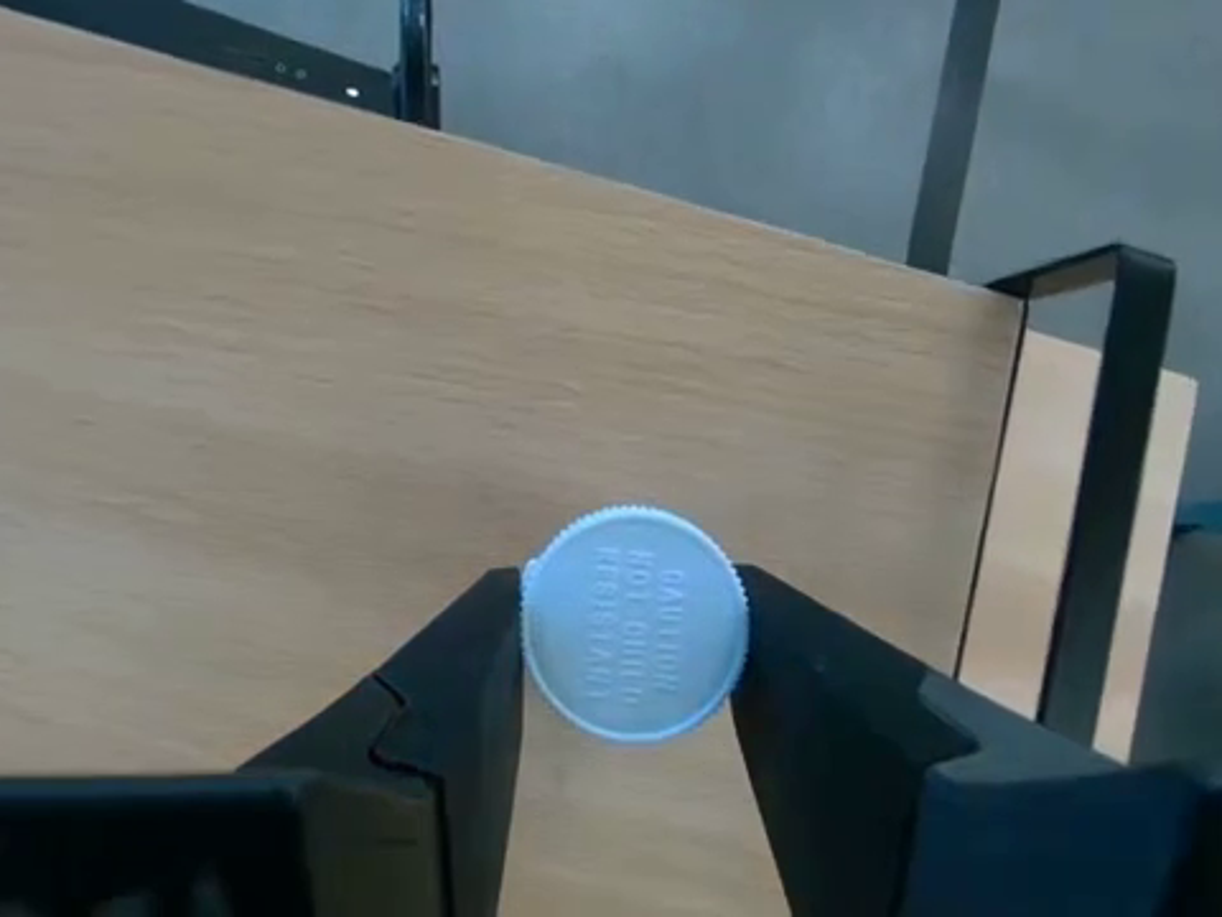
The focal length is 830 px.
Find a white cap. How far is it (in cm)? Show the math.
Location: (632, 589)
Endpoints: (635, 508), (635, 739)
Size in pixels = 739 - 508 = 231 px
Real size ≈ 2.6 cm
Distance = focal length × real size / size in pixels = 830 × 2.6 / 231 = 9.3 cm
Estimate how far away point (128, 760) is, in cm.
14.2
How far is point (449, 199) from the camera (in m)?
0.152
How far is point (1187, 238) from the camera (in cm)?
132.1
